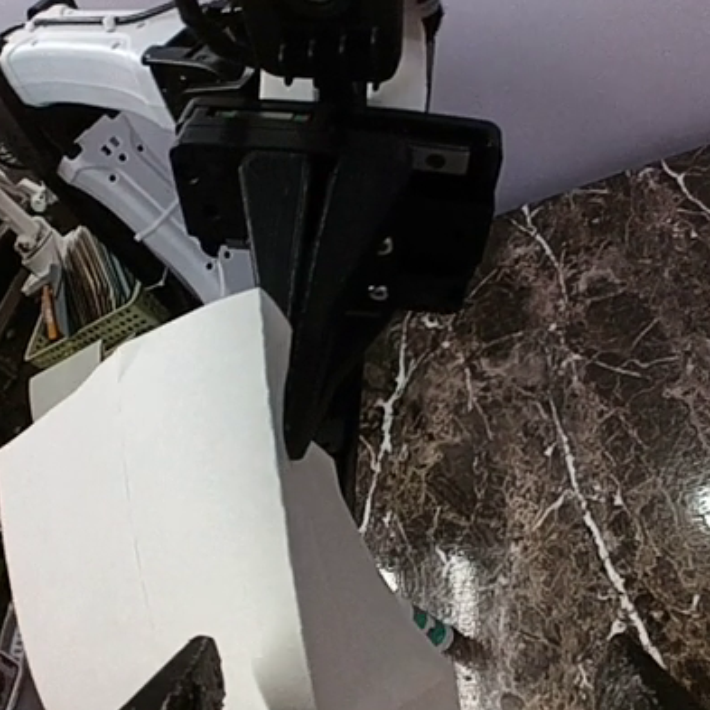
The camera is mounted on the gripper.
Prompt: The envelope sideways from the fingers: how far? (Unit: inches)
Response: left 2.1

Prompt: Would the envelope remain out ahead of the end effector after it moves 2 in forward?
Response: Nope.

